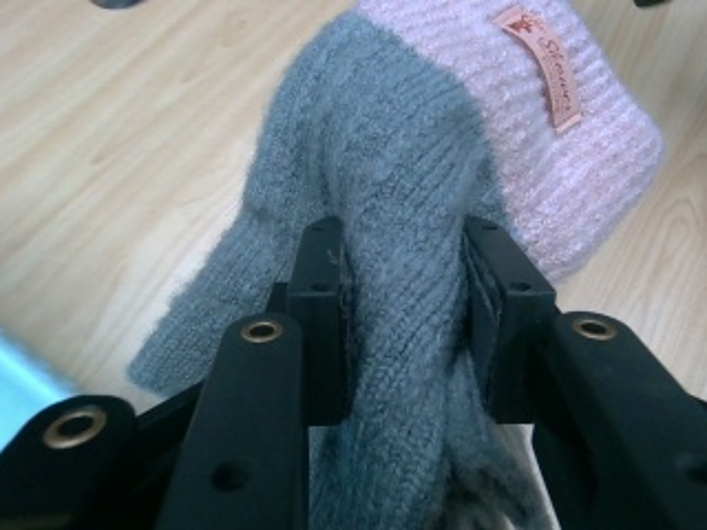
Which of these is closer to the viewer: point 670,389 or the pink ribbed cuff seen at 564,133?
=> Point 670,389 is the nearer one.
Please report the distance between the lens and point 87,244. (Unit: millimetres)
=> It's about 258 mm away.
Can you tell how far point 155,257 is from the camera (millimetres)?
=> I'd estimate 254 mm.
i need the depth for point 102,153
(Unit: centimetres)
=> Around 28.5 cm.
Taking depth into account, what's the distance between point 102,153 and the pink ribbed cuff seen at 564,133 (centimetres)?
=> 25.7 cm or so.
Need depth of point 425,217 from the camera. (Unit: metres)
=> Roughly 0.096 m.
